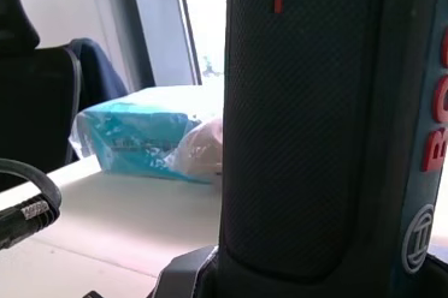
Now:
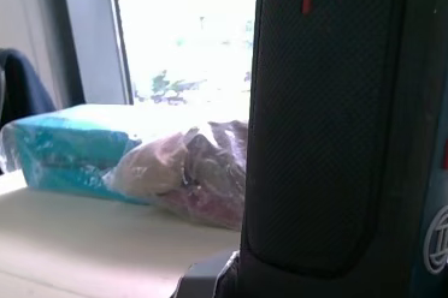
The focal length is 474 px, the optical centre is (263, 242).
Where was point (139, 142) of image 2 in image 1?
[198, 122]
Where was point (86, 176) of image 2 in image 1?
[152, 157]
